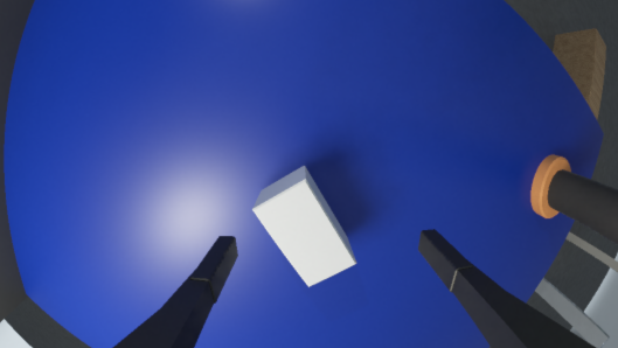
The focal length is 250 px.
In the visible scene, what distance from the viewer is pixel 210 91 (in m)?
0.214

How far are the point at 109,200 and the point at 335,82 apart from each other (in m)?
0.283

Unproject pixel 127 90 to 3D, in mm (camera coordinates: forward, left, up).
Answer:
(208, 188, 88)

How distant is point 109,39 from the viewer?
192mm

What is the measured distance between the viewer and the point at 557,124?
232 mm

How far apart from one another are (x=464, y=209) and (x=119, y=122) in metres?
0.393

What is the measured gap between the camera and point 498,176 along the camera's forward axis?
245mm

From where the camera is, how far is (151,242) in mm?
248

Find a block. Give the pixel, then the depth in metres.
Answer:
(304, 227), 0.193 metres

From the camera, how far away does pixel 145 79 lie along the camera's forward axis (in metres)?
0.207

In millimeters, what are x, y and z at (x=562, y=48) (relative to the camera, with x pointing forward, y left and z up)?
(836, -1509, 762)

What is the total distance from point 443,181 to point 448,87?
0.099 metres

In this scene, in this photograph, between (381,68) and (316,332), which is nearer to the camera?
(381,68)

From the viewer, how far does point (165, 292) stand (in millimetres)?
266

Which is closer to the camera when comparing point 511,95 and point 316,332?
point 511,95

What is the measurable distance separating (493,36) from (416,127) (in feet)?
0.510

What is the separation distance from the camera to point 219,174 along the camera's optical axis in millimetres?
233
